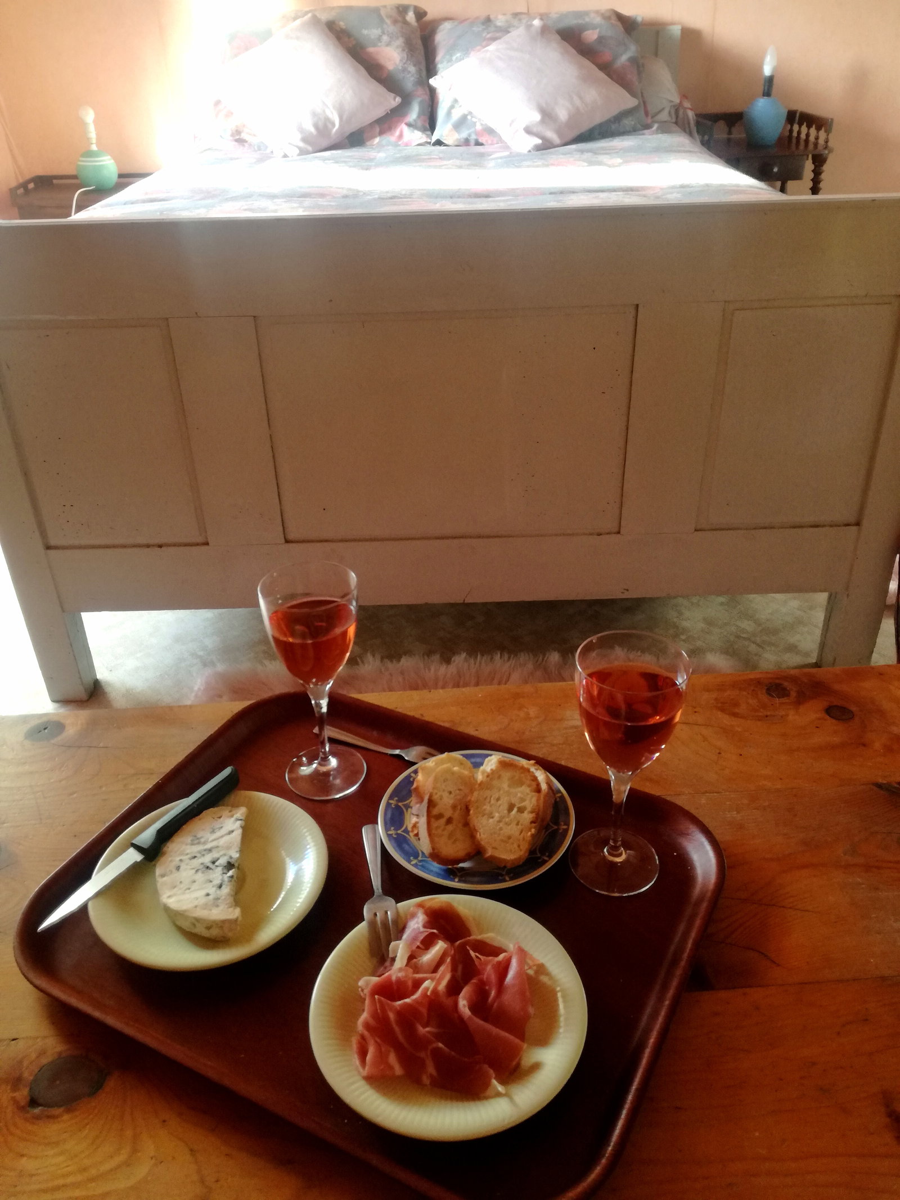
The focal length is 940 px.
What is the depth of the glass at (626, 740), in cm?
68.8
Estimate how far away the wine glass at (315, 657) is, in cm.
78.6
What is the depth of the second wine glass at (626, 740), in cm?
68.8
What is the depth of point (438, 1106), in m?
0.586
